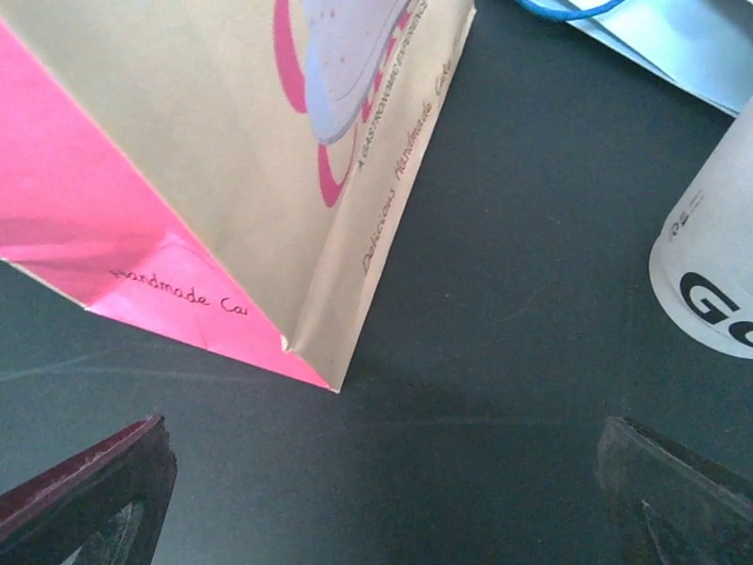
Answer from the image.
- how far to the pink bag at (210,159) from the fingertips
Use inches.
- 2.5 in
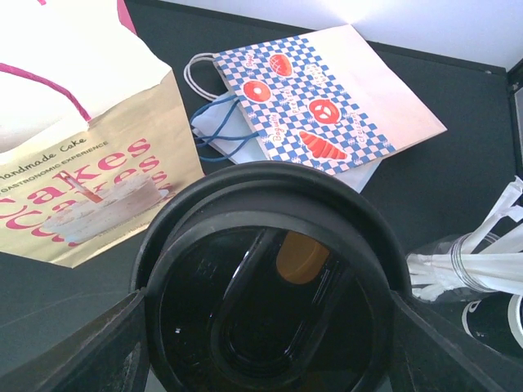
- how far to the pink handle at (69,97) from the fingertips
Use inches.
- 7.4 in
